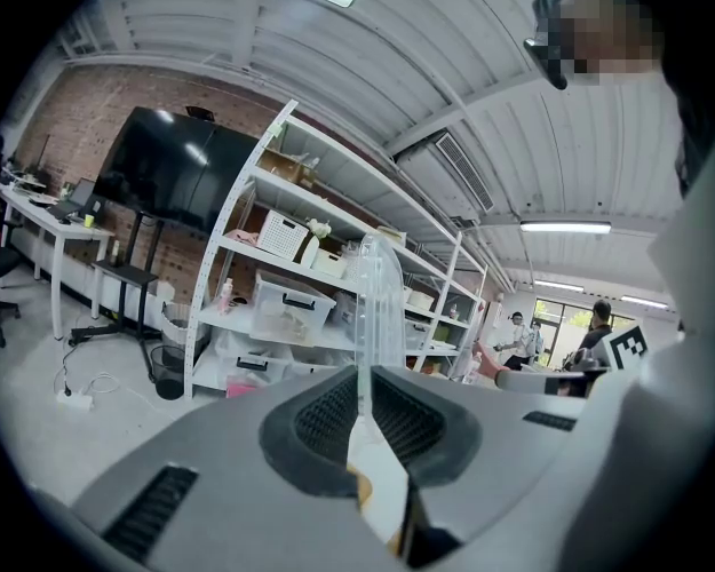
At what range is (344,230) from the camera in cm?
134.8

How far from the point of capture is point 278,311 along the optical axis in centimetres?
80.7

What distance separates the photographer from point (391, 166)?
1.817 metres

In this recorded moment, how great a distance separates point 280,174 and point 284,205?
34.4 centimetres

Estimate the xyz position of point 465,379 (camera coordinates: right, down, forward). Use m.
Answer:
(0.706, 0.617, 0.951)

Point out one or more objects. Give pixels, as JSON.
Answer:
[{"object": "large dark screen", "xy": [174, 192]}, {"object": "clear plastic lid", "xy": [376, 299]}]

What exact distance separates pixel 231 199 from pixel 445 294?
6.570ft

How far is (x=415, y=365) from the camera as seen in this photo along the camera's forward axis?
1.708 m

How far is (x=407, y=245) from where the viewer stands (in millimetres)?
2248

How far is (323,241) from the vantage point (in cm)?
161.7

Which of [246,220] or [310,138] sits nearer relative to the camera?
[310,138]

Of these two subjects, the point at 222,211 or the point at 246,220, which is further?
the point at 246,220

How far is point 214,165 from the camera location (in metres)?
0.734

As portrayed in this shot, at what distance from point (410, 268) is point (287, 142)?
1.676 metres

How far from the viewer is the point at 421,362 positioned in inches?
67.79

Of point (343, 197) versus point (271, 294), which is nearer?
point (271, 294)

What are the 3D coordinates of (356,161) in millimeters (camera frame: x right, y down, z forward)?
(-8, -851, 1028)

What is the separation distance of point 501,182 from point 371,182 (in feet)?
6.232
